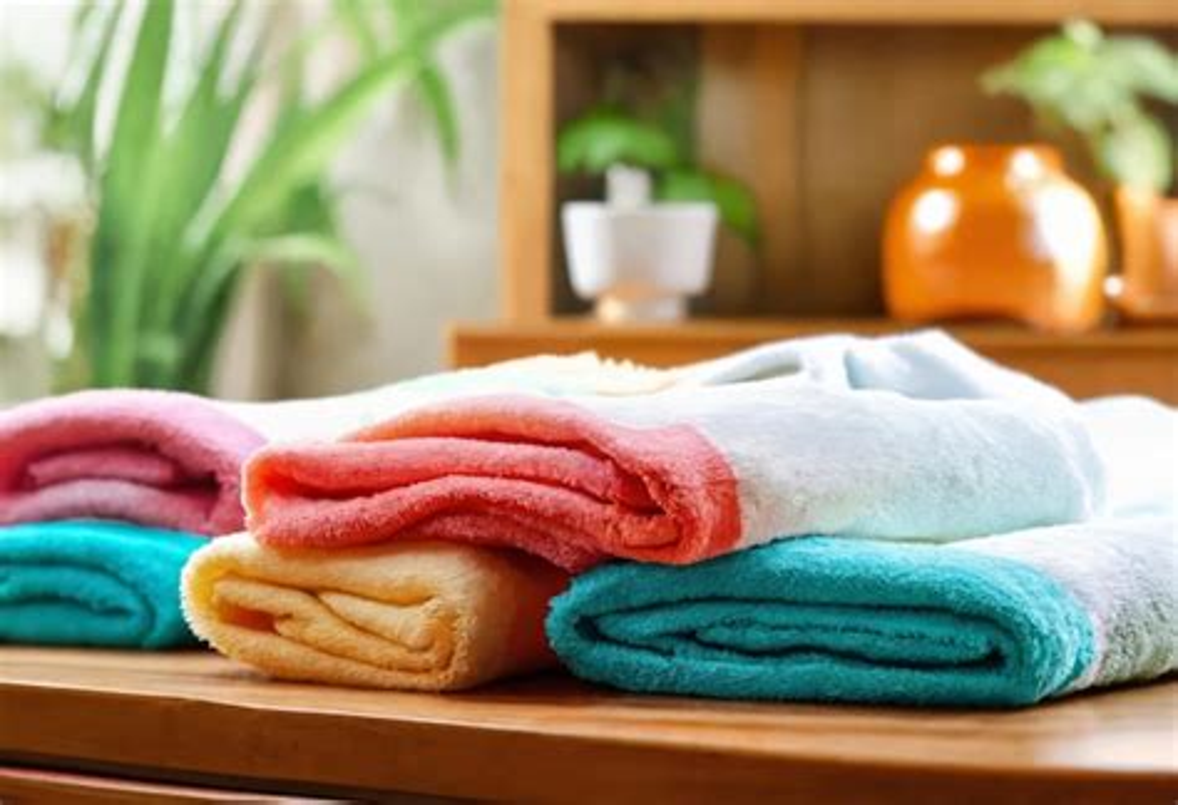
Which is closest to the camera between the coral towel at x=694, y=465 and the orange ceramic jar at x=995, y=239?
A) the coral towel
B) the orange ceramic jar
A) the coral towel
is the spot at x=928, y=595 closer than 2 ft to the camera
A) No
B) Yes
A) No
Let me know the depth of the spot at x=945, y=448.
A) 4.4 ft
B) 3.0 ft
A) 4.4 ft
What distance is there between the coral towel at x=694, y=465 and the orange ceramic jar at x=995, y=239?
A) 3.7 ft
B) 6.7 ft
B) 6.7 ft
